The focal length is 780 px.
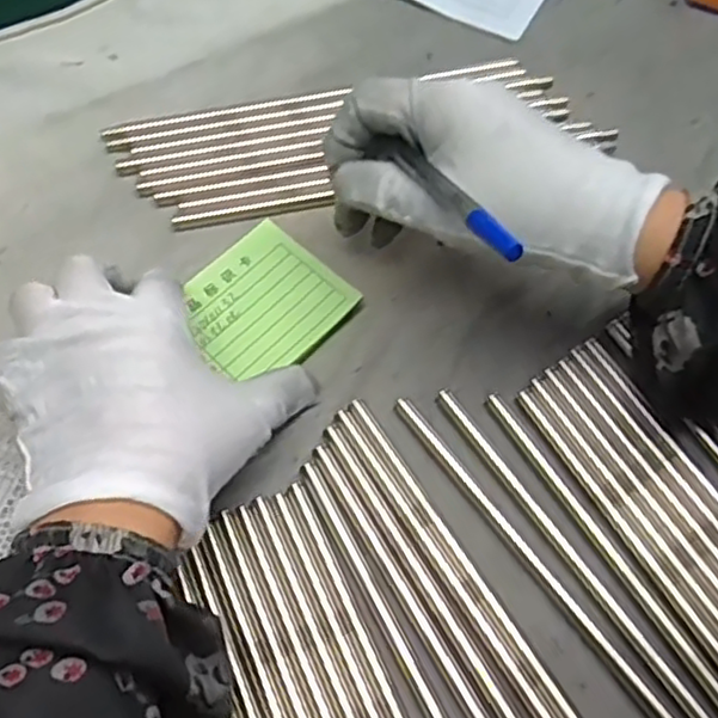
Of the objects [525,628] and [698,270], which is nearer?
[698,270]

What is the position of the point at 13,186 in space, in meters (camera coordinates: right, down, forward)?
(-0.181, -0.090, 0.400)

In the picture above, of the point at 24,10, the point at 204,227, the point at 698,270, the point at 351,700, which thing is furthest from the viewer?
the point at 24,10

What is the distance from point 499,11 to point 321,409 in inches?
10.50

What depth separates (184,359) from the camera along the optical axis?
0.292 meters

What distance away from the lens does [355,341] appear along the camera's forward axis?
1.157 ft

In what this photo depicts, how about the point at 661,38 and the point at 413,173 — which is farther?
the point at 661,38

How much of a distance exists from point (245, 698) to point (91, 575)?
0.311 ft

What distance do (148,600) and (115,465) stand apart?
47mm

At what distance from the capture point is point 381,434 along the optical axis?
33.4 centimetres

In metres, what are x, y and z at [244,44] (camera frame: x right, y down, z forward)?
(-0.066, -0.180, 0.441)

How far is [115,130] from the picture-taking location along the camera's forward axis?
16.19 inches

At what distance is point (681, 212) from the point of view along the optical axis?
0.863 feet

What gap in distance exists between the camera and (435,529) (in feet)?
1.031

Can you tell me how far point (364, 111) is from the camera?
0.979ft

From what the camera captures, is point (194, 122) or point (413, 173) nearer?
point (413, 173)

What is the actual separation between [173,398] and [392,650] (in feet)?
0.413

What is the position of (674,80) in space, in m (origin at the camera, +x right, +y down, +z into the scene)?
(0.172, -0.152, 0.429)

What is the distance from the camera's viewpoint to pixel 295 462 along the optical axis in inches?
12.93

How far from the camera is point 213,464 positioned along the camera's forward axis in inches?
10.74

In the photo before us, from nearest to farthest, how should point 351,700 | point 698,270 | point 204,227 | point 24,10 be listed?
point 698,270 < point 351,700 < point 204,227 < point 24,10

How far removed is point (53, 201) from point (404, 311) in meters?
0.192

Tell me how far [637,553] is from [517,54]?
0.277 metres
